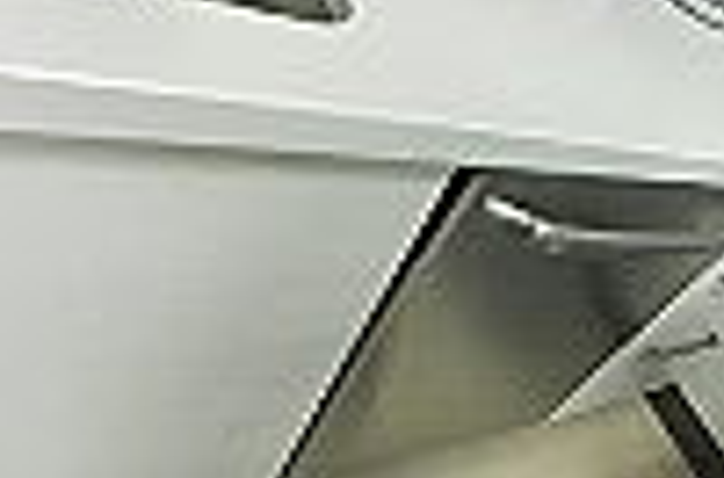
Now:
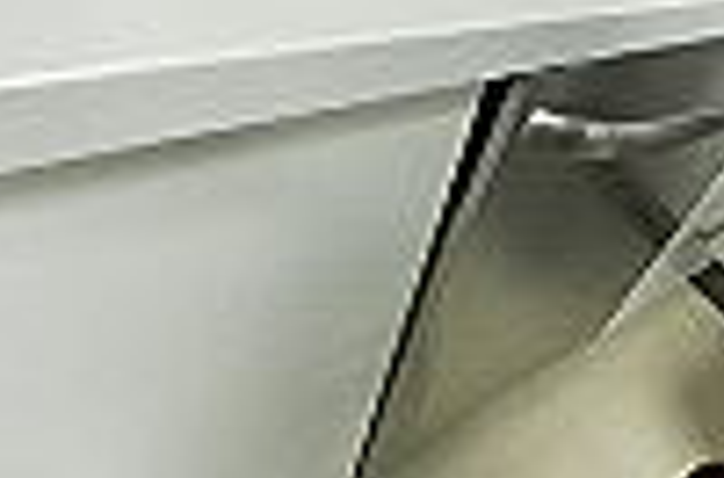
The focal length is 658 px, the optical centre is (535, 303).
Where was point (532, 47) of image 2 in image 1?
[495, 149]
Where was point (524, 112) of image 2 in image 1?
[481, 197]
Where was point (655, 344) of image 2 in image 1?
[597, 443]
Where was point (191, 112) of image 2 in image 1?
[225, 131]
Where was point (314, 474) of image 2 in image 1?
[242, 463]
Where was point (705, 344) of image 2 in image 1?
[645, 457]
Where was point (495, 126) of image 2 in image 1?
[459, 201]
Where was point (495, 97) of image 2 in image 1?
[462, 180]
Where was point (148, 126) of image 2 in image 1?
[192, 132]
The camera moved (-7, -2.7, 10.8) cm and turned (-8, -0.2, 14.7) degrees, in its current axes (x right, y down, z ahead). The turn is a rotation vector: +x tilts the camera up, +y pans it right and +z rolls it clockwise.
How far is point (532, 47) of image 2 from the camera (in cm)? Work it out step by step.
Match in image 1: (495, 149)
Lens distortion: small
Corrected for the turn = (495, 149) rotated by (8, 0.2, -14.7) degrees = (444, 65)
Shift in x = 444 - 532 = -88 px
Pixels from centre = 444 - 535 = -91 px
Depth = (focal length × move right - pixels from centre × move ahead) / shift = (658 × (-7) - (-91) × 10.8) / (-88) = (-4606 - (-982.8)) / (-88) = -3623.2 / (-88) = 41.2 cm
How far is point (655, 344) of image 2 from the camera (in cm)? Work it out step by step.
Match in image 1: (597, 443)
Lens distortion: small
Corrected for the turn = (597, 443) rotated by (8, 0.2, -14.7) degrees = (620, 330)
Shift in x = 620 - 655 = -35 px
Pixels from centre = 620 - 535 = 85 px
Depth = (focal length × move right - pixels from centre × move ahead) / shift = (658 × (-7) - 85 × 10.8) / (-35) = (-4606 - 918) / (-35) = -5524 / (-35) = 157.8 cm
